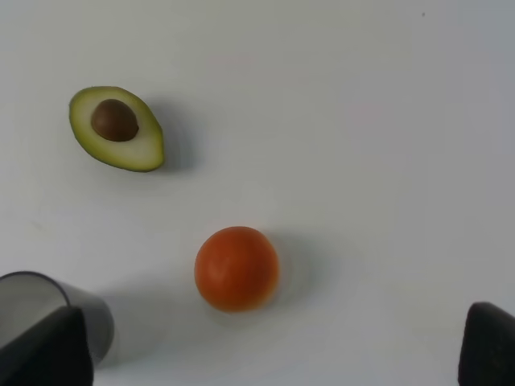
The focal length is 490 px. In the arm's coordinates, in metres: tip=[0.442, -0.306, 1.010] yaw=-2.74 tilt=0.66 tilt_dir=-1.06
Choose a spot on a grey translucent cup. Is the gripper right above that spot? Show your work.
Grey translucent cup: pixel (48, 297)
Spot straight below the gripper: (278, 322)
Gap right in the image ≈ -0.155 m
Gap up in the image ≈ 0.017 m
Image right, in the arm's axes = (cos(yaw), sin(yaw)) = (cos(-2.74), sin(-2.74)) = (-0.920, -0.391)
Image up, in the arm's axes = (-sin(yaw), cos(yaw)) = (0.391, -0.920)
Move = gap right * image right + gap up * image up = -0.155 * (-0.920, -0.391) + 0.017 * (0.391, -0.920) = (0.149, 0.045) m
New position = tip + move = (0.442, -0.306) + (0.149, 0.045) = (0.591, -0.261) m
Length of the move = sqrt(0.149^2 + 0.045^2) = 0.156 m
Lined up (within 0.02 m)? 0.156 >= 0.02, so no
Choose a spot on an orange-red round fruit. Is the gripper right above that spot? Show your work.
Orange-red round fruit: pixel (237, 268)
Spot straight below the gripper: (278, 322)
Gap right in the image ≈ -0.028 m
Gap up in the image ≈ 0.038 m
Image right, in the arm's axes = (cos(yaw), sin(yaw)) = (cos(-2.74), sin(-2.74)) = (-0.920, -0.391)
Image up, in the arm's axes = (-sin(yaw), cos(yaw)) = (0.391, -0.920)
Move = gap right * image right + gap up * image up = -0.028 * (-0.920, -0.391) + 0.038 * (0.391, -0.920) = (0.041, -0.024) m
New position = tip + move = (0.442, -0.306) + (0.041, -0.024) = (0.483, -0.330) m
Length of the move = sqrt(0.041^2 + (-0.024)^2) = 0.048 m
Lined up (within 0.02 m)? 0.048 >= 0.02, so no
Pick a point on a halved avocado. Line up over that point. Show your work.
Halved avocado: pixel (117, 129)
Spot straight below the gripper: (278, 322)
Gap right in the image ≈ -0.131 m
Gap up in the image ≈ 0.157 m
Image right, in the arm's axes = (cos(yaw), sin(yaw)) = (cos(-2.74), sin(-2.74)) = (-0.920, -0.391)
Image up, in the arm's axes = (-sin(yaw), cos(yaw)) = (0.391, -0.920)
Move = gap right * image right + gap up * image up = -0.131 * (-0.920, -0.391) + 0.157 * (0.391, -0.920) = (0.182, -0.093) m
New position = tip + move = (0.442, -0.306) + (0.182, -0.093) = (0.624, -0.399) m
Length of the move = sqrt(0.182^2 + (-0.093)^2) = 0.204 m
Already lined up (within 0.02 m)? 0.204 >= 0.02, so no
